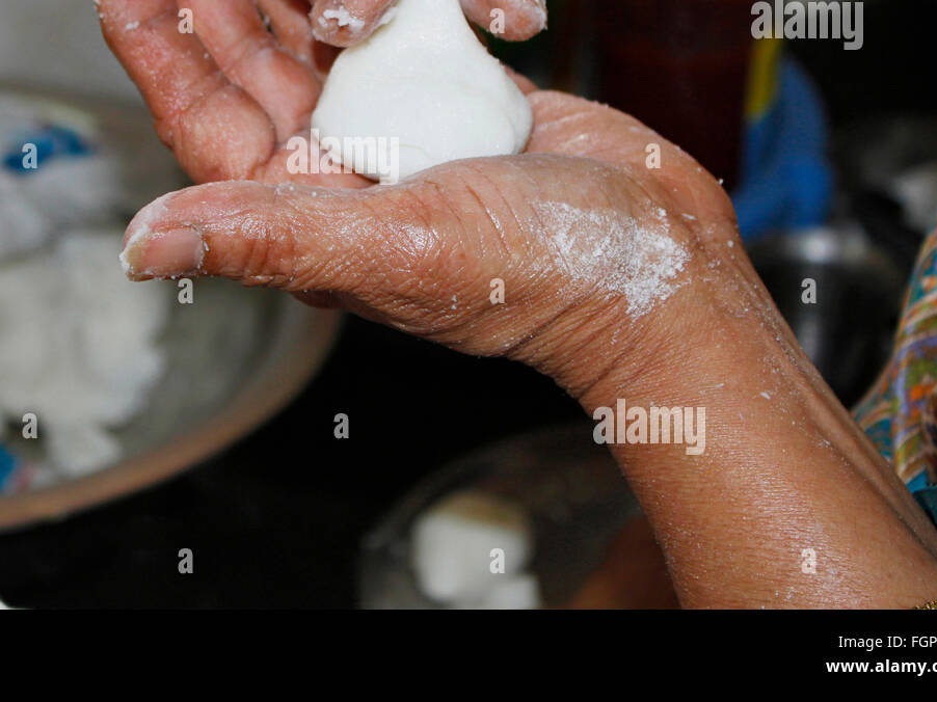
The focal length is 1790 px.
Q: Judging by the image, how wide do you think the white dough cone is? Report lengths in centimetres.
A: 5.0
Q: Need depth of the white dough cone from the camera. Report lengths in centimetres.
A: 47.4
